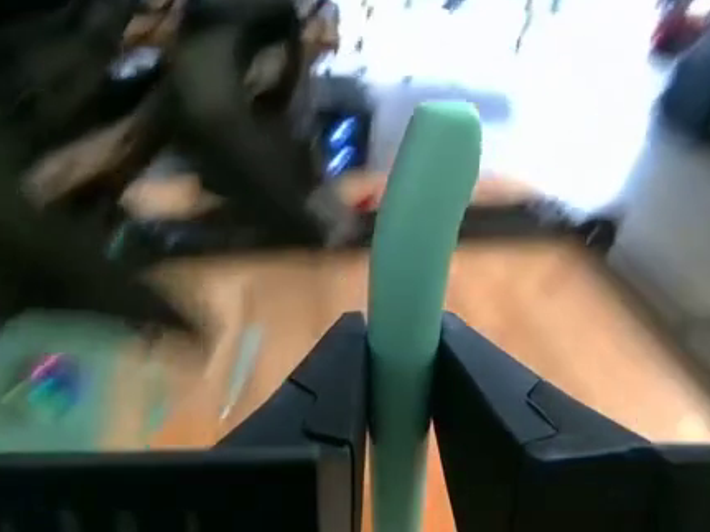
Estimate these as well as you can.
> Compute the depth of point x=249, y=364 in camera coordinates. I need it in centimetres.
48.9 cm
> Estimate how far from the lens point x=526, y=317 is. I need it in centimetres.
57.2 cm
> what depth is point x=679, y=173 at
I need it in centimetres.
299.5 cm
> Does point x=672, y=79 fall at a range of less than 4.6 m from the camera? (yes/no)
yes
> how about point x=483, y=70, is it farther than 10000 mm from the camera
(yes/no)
no
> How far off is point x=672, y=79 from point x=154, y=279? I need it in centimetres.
390.0 cm
